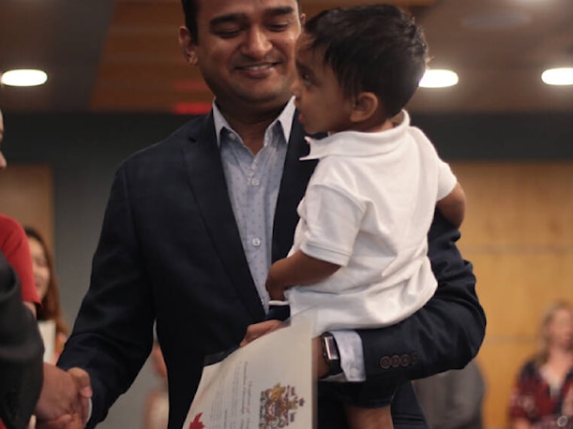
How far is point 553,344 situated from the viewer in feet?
28.9

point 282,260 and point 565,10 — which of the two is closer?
point 282,260

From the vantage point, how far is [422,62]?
2086mm

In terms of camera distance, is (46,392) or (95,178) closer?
(46,392)

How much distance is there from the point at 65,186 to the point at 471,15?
331 cm

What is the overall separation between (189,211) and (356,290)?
1.03 feet

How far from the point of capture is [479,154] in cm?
940

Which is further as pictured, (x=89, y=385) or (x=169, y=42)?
(x=169, y=42)

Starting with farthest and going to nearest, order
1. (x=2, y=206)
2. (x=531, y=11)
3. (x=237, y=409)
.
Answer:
(x=2, y=206) > (x=531, y=11) > (x=237, y=409)

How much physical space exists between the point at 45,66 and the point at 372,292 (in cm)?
570

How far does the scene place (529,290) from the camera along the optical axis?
30.4ft

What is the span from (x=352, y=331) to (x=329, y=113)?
0.32 meters

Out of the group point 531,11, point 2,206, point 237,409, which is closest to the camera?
point 237,409

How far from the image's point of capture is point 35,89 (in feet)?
26.4

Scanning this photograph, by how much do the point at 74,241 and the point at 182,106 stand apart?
1.09 metres

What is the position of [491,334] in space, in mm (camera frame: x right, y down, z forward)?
(1338, 785, 9165)

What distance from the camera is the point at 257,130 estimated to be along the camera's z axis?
2.26m

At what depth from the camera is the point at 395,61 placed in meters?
2.04

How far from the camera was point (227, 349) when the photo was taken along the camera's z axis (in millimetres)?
2046

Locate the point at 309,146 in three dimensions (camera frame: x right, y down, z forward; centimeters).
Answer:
(3, -11, 217)

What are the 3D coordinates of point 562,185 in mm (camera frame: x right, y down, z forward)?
(1849, -192, 9426)

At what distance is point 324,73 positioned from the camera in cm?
204

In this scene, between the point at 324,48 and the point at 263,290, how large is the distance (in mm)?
371
